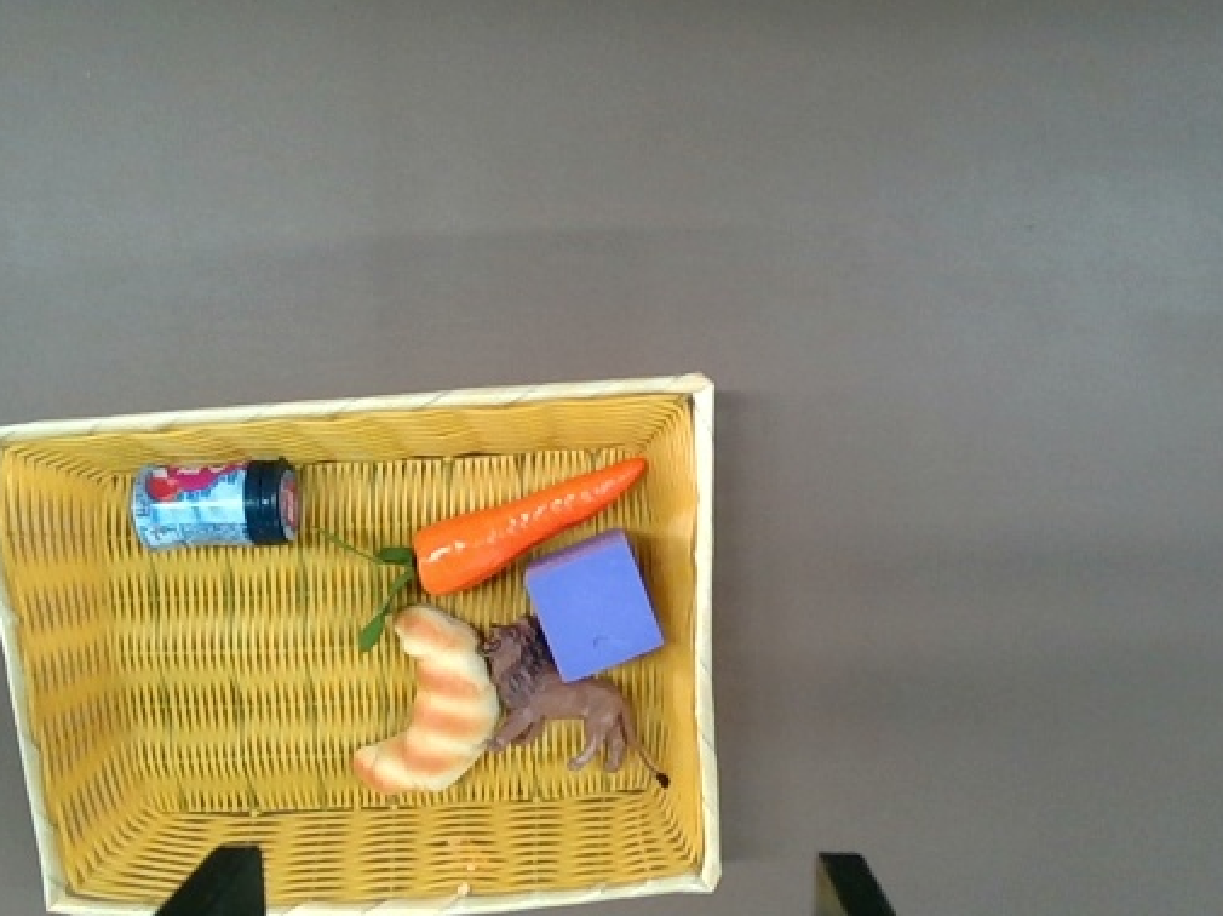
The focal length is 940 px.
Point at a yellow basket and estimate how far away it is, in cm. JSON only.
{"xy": [194, 687], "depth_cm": 57.0}
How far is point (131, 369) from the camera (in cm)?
54.2
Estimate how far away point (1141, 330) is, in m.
0.550
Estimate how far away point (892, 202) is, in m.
0.536
